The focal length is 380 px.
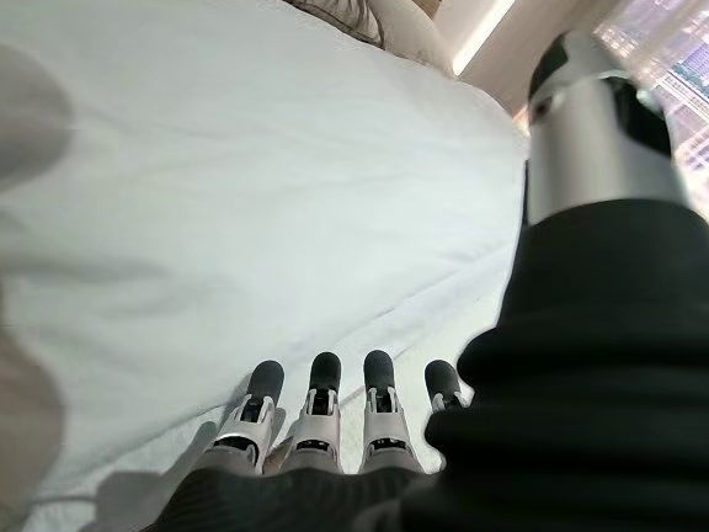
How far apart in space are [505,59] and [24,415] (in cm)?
326.5

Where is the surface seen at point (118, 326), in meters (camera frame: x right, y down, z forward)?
(-0.174, 0.045, 0.279)

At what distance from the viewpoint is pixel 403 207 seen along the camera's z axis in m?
0.46

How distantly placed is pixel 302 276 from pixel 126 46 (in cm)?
32.3

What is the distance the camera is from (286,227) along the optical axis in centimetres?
35.6

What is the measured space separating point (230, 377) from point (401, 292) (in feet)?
0.56

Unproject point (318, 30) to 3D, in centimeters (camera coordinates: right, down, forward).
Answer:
(-6.4, -41.7, 67.9)

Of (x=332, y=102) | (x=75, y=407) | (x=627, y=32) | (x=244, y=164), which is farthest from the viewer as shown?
(x=627, y=32)

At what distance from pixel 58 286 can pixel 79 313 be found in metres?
0.03

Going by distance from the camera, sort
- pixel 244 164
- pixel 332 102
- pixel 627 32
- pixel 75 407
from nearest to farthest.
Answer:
pixel 75 407 → pixel 244 164 → pixel 332 102 → pixel 627 32

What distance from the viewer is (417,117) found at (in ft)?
2.18

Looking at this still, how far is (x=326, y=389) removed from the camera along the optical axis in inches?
4.99

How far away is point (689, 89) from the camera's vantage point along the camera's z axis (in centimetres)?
225.4

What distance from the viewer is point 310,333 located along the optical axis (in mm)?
306

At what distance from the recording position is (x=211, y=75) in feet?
1.45

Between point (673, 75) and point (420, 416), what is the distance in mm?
3020

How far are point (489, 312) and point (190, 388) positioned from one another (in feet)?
1.01

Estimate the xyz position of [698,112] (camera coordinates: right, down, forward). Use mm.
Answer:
(2021, -900, 2241)

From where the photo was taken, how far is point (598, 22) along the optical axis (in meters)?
2.50

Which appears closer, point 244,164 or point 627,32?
point 244,164

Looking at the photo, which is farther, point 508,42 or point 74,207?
point 508,42

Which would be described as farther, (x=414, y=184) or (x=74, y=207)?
(x=414, y=184)

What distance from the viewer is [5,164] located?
0.31 m
